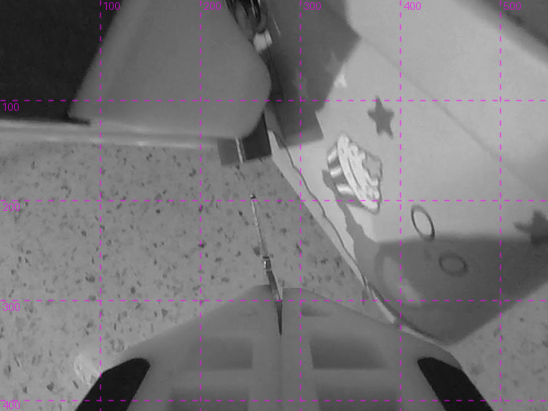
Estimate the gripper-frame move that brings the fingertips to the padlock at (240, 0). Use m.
0.009 left, 0.059 up, 0.035 forward
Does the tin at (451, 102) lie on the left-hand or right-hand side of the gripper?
right
